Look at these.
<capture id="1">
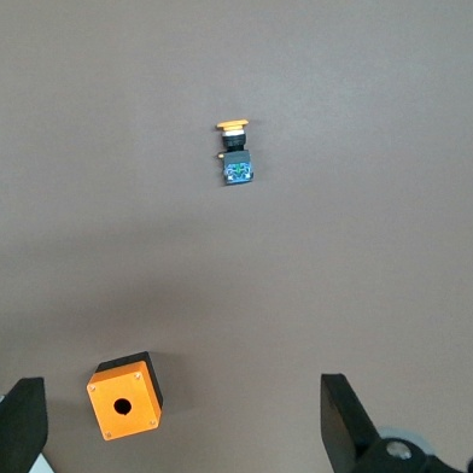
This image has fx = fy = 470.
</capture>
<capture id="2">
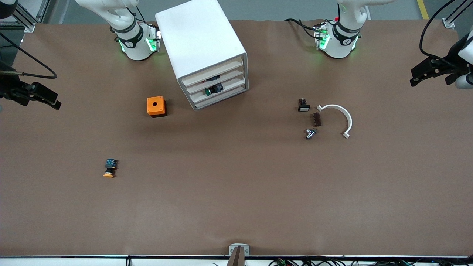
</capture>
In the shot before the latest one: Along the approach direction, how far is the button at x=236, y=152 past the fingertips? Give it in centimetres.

42.0

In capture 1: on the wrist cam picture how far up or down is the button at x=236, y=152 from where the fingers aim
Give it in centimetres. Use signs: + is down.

-8.7

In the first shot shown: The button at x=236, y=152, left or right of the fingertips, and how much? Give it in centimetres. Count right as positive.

4.1

